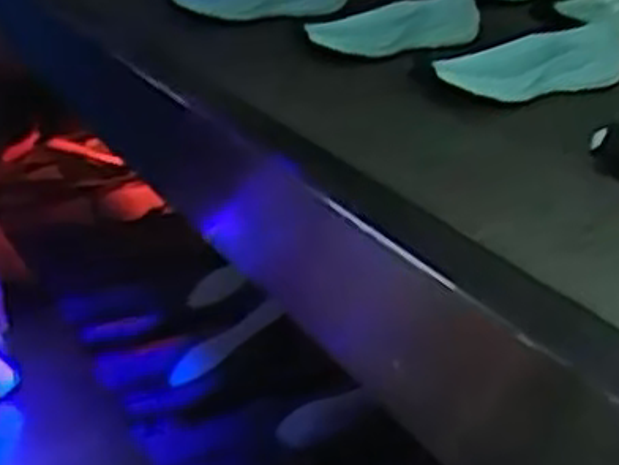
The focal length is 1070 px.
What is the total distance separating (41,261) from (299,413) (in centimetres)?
68.7

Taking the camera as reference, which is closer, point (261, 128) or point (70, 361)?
point (261, 128)

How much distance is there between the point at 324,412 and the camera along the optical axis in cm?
117.8

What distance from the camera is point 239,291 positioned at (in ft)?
4.756

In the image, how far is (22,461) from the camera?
3.370 ft

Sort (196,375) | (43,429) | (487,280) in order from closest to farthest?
(487,280), (43,429), (196,375)

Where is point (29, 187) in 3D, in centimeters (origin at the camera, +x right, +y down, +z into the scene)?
(-48.3, -7.8, 187.5)

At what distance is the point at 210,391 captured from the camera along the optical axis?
123.7 cm

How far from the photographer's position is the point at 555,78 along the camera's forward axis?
794 millimetres

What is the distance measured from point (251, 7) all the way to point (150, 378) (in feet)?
1.539

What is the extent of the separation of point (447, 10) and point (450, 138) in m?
0.306

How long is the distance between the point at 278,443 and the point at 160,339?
0.878 ft

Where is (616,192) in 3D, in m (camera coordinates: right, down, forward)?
(0.175, -0.023, 0.601)

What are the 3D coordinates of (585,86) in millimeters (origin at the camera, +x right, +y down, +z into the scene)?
(212, -112, 808)

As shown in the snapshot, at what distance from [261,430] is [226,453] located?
44mm

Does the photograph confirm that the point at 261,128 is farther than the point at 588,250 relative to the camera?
Yes

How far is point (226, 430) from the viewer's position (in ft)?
3.919

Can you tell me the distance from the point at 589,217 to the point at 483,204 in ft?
0.188

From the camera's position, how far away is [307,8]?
1.095 m

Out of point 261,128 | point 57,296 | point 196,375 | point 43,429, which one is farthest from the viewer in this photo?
point 57,296

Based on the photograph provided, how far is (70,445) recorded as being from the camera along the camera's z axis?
43.97 inches

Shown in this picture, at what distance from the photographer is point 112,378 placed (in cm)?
133.0

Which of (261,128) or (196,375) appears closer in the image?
(261,128)
